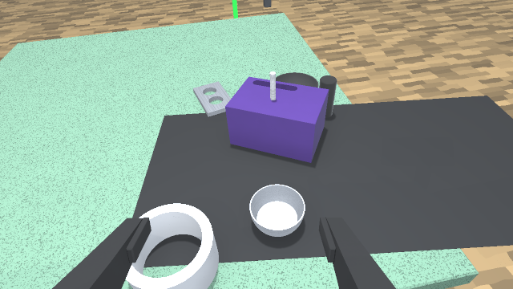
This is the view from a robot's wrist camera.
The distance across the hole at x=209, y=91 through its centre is 28 millimetres.
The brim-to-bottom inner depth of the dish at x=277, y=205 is 25 millimetres.
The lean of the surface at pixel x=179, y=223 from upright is 0°.
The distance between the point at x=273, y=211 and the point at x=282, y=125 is 122 millimetres.
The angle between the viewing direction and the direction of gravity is 48°.
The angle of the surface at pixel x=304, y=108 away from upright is 90°.
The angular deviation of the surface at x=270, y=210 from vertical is 90°.
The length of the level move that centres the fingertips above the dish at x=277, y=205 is 151 millimetres.
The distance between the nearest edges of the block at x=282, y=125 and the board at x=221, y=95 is 33 millimetres.
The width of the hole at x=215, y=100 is 28 millimetres.
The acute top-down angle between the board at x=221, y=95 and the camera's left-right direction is 65°.
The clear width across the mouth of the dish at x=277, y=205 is 65 millimetres.
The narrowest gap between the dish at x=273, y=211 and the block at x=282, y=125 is 79 millimetres.
